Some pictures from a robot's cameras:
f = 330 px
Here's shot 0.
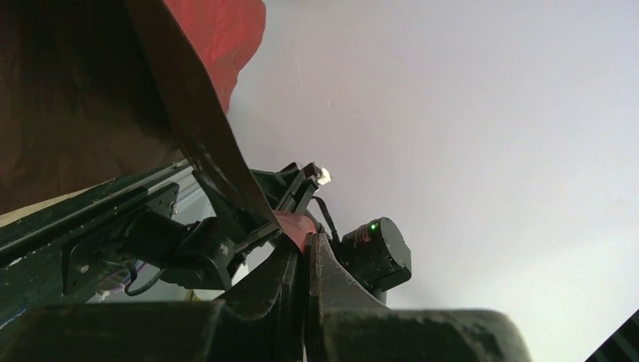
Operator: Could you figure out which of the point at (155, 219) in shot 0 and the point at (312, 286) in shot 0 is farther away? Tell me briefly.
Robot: Farther: the point at (155, 219) in shot 0
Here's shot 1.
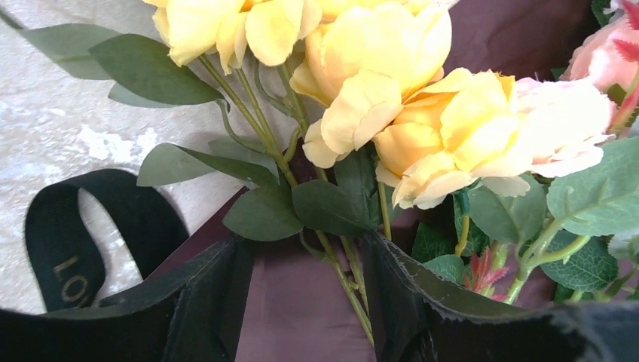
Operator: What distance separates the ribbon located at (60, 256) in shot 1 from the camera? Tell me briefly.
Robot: Approximately 0.135 m.
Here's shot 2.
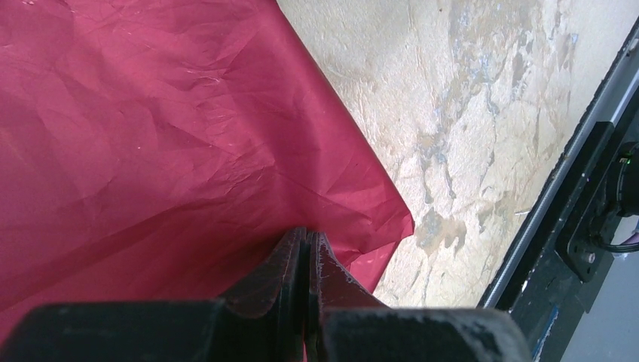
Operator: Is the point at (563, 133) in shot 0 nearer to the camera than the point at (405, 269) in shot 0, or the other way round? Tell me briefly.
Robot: The point at (405, 269) in shot 0, by the look of it.
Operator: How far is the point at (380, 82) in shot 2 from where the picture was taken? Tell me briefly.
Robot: About 0.166 m from the camera.
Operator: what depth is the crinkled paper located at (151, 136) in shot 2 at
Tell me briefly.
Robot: Somewhere near 0.116 m.
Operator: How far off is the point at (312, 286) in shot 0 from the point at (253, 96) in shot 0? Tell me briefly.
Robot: 0.609 m or so.
